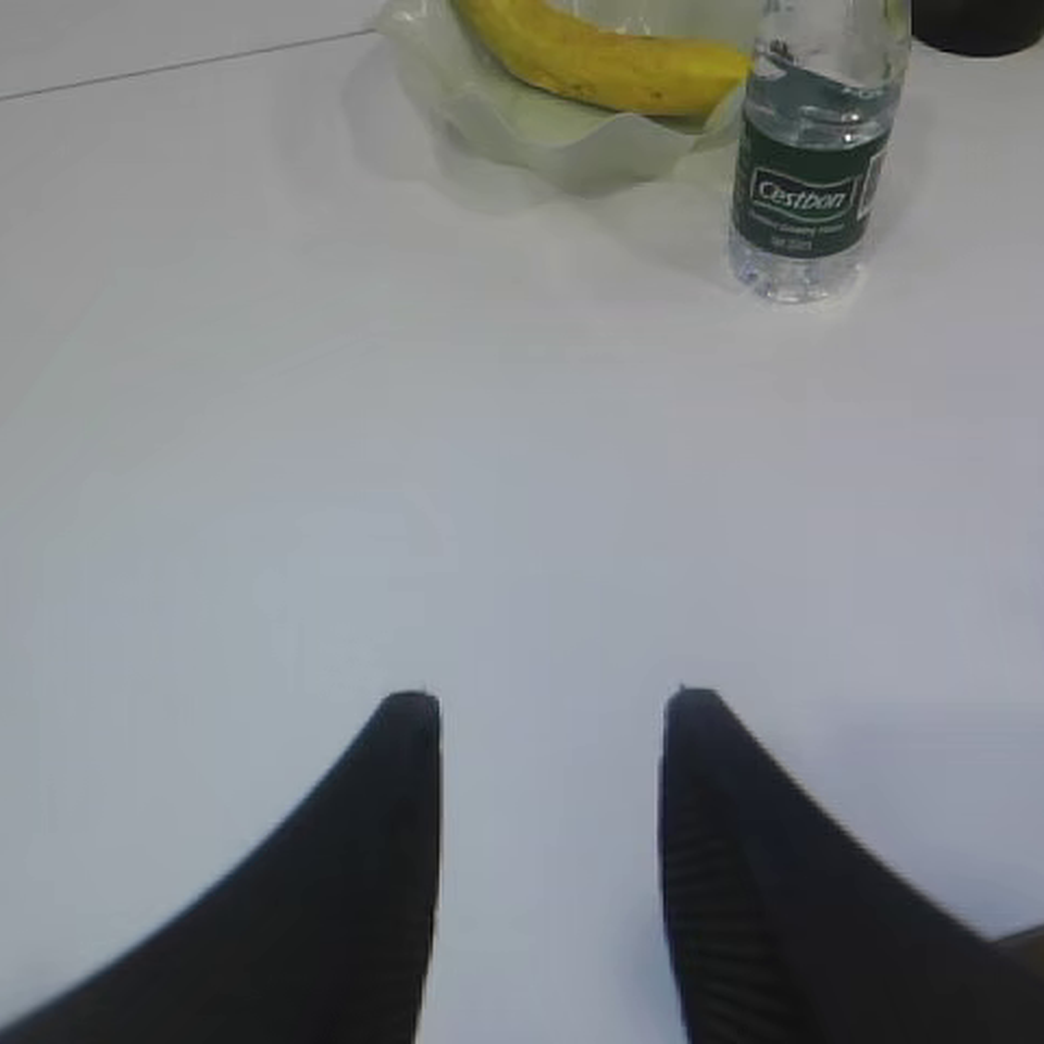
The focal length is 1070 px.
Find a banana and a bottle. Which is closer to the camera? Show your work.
Banana: pixel (544, 44), depth ≈ 57.7 cm
Bottle: pixel (825, 81), depth ≈ 40.1 cm
Depths: 40.1 < 57.7
Closer to the camera: bottle
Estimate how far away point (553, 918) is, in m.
0.32
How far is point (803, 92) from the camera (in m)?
0.41
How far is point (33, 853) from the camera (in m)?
0.34
